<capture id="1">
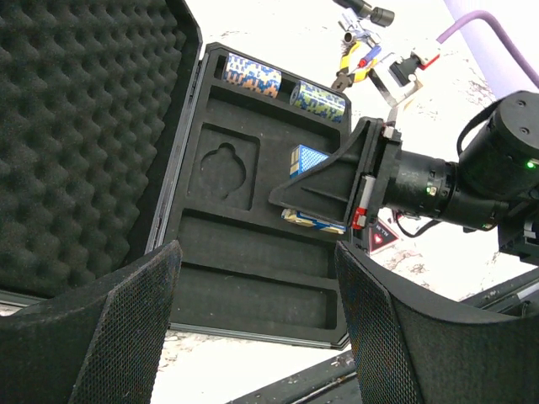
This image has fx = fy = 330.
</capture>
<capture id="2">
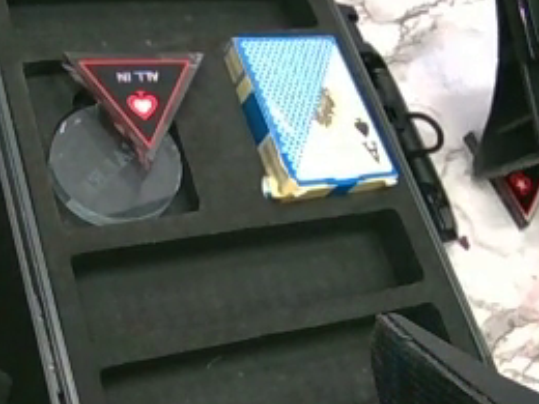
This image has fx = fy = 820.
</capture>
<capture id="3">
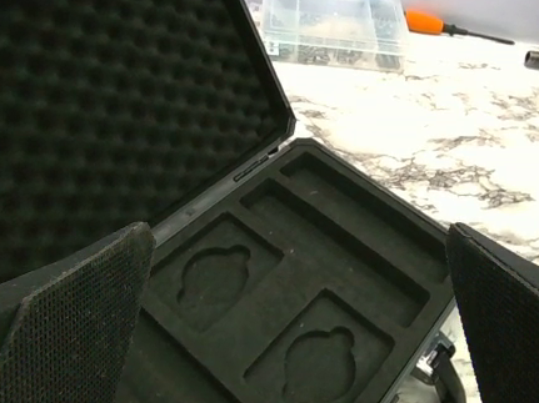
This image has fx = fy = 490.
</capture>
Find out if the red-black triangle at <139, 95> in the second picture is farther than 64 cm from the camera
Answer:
no
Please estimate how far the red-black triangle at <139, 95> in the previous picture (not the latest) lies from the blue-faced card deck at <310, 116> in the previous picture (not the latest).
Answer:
8.7 cm
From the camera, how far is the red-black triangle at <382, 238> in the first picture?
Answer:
46.4 cm
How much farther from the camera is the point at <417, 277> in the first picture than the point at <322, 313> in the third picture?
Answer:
9.7 cm
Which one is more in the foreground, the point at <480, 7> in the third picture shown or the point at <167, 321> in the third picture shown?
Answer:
the point at <167, 321> in the third picture shown
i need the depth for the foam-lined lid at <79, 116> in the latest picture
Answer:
37.7 cm
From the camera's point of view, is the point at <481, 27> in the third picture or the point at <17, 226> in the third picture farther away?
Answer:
the point at <481, 27> in the third picture
